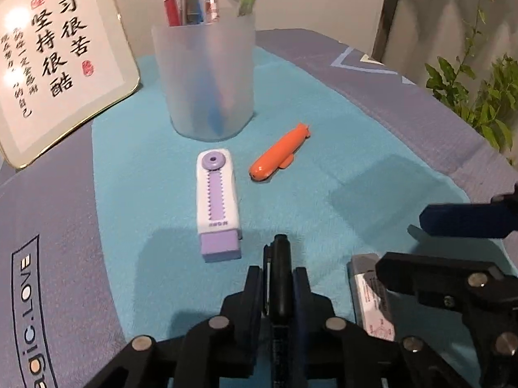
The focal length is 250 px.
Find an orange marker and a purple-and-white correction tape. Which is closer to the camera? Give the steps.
Orange marker: at (280, 155), depth ≈ 17.0 cm
Purple-and-white correction tape: at (218, 222), depth ≈ 13.0 cm
Depths: 13.0 < 17.0
Closer: purple-and-white correction tape
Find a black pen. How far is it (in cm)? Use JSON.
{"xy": [278, 253], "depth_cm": 12.4}
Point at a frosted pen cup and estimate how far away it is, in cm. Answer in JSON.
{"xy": [204, 63], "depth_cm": 13.6}
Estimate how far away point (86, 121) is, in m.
0.21
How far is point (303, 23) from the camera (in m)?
0.55
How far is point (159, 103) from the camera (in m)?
0.23
